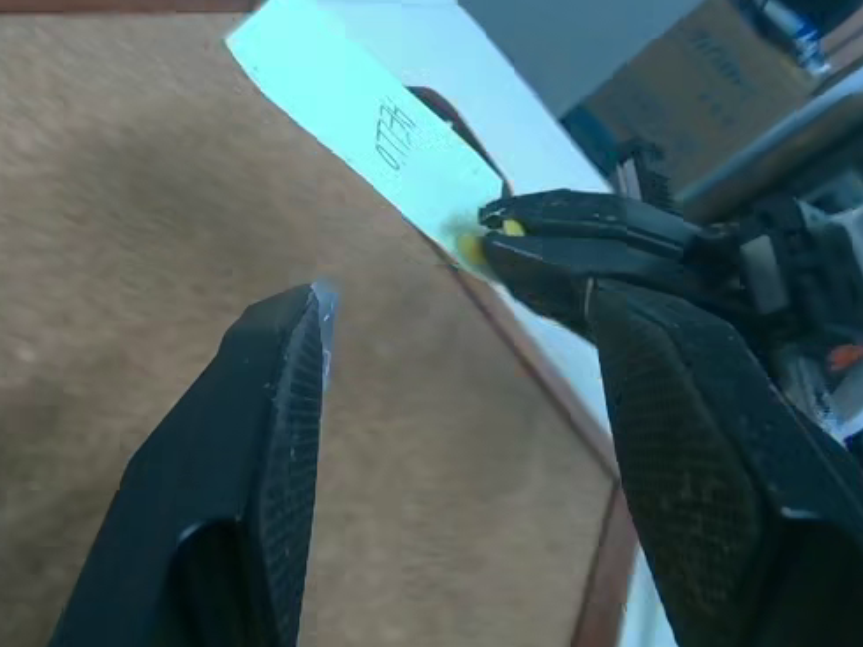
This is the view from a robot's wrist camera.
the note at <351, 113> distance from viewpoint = 16.3 cm
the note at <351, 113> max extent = 6.9 cm
